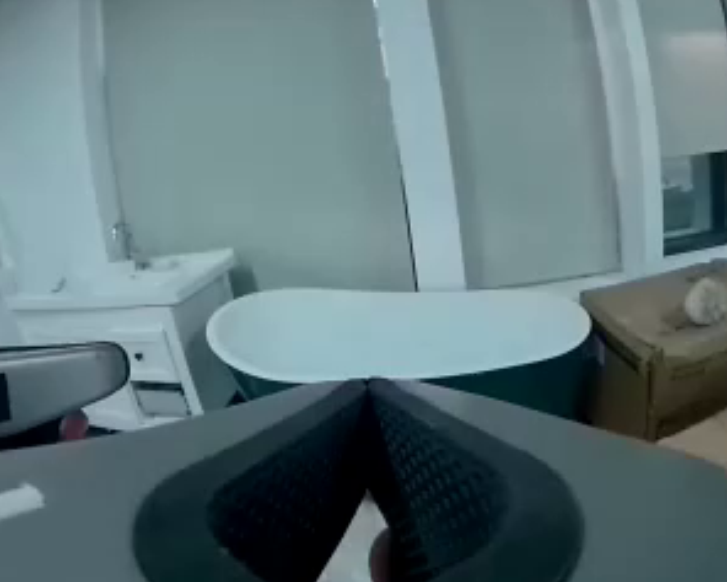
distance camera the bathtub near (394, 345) About 5.4 feet.
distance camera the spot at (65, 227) About 5.8 feet.
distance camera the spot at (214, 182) About 5.7 feet.
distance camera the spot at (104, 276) About 5.4 feet.
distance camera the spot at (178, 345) About 4.4 feet.
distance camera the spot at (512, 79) About 4.6 feet.
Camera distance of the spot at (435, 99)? About 4.4 feet.
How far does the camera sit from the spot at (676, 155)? About 4.8 feet.
